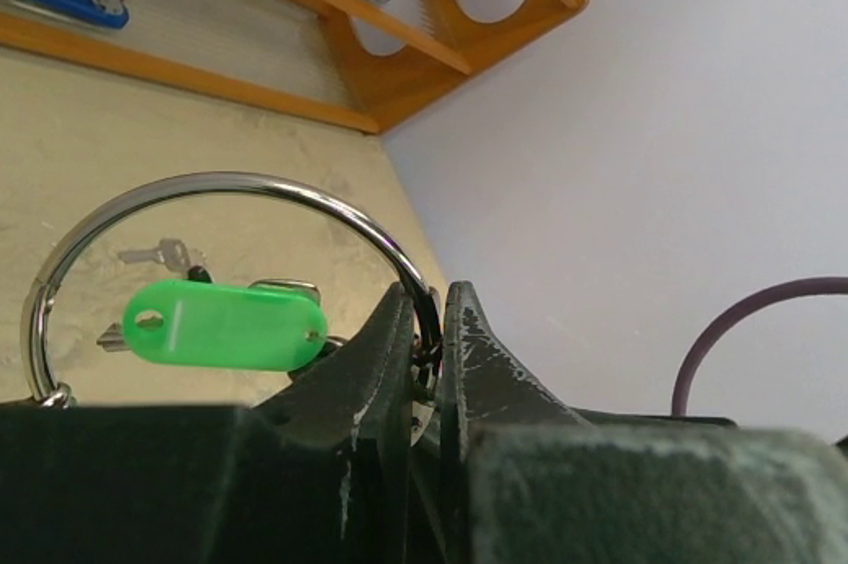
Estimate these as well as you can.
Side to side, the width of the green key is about 1.9 centimetres.
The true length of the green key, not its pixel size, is 4.6 centimetres.
